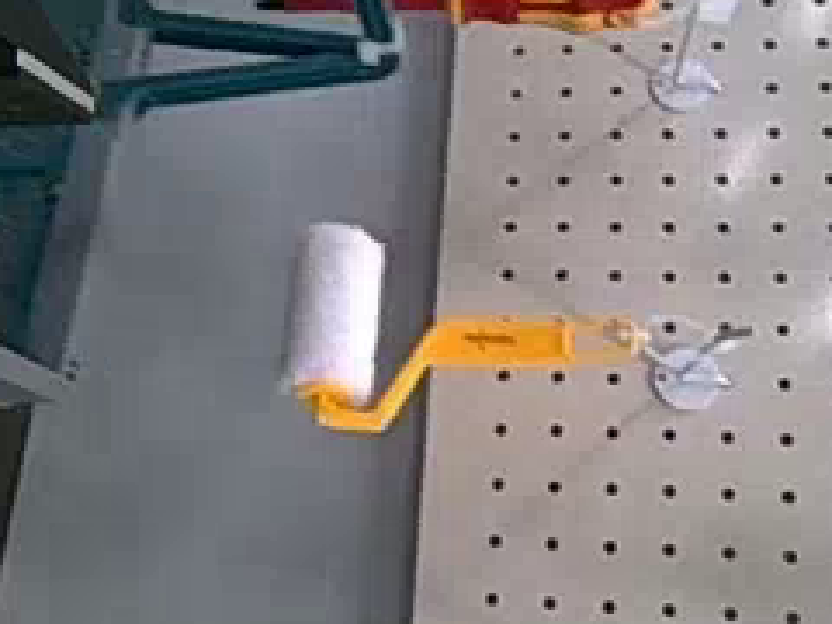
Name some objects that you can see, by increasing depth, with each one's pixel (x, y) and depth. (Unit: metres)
yellow paint roller: [331, 365], 0.315 m
yellow handled tool: [469, 341], 0.336 m
metal pegboard hook: [684, 376], 0.386 m

